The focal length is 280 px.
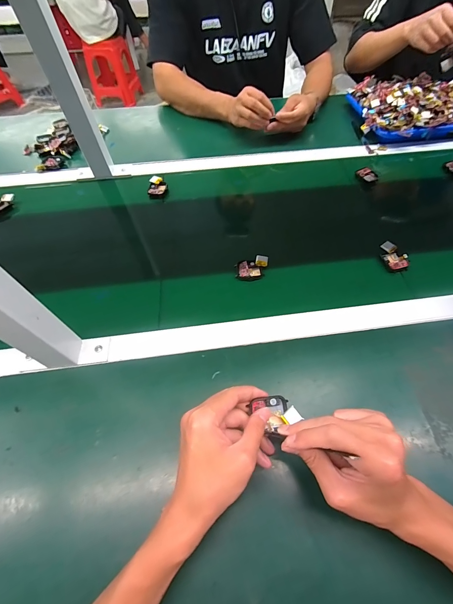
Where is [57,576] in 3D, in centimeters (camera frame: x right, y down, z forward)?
(-16.2, 26.7, 28.7)

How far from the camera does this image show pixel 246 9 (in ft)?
2.432

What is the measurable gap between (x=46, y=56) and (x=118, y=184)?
0.861 feet

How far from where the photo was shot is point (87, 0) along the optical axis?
6.128ft

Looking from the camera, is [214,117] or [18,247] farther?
[214,117]

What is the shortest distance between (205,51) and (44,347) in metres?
0.894

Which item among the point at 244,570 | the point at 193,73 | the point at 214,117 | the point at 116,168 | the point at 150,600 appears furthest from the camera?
the point at 193,73

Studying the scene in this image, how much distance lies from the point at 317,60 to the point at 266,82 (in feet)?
0.544

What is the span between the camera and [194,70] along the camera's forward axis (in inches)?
33.51

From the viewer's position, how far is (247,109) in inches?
25.11

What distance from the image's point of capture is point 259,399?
0.323 metres

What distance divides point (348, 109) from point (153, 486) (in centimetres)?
95.4

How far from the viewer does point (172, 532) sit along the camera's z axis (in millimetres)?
243

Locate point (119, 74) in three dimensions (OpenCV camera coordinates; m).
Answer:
(-0.815, -1.759, 2.243)

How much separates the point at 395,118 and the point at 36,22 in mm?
731

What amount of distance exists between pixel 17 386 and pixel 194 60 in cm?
94.0

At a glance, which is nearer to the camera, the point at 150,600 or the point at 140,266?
the point at 150,600

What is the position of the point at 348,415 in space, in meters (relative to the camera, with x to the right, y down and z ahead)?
(0.122, 0.112, 0.274)

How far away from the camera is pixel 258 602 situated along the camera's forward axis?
267 mm

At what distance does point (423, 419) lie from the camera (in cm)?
34.3

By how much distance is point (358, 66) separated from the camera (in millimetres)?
860

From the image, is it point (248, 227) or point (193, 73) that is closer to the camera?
point (193, 73)

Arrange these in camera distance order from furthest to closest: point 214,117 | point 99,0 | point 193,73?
point 99,0
point 193,73
point 214,117
